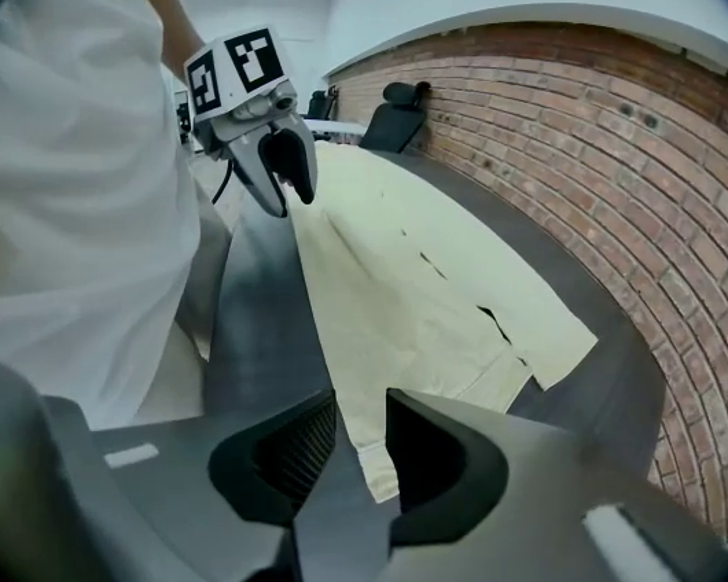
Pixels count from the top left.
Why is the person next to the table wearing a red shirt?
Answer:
The shirt is white, not red.
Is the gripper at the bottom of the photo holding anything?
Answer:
It doesn't appear to be gripping anything; its jaws are open near the end of the pale cloth.
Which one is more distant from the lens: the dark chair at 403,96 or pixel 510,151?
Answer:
The more distant is the dark chair at 403,96.
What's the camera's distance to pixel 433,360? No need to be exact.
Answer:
The camera is 7 inches from pixel 433,360.
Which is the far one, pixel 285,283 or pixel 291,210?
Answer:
Pixel 291,210 is the more distant one.
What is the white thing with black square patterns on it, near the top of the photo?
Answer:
It is another gripper with printed square markers on it.
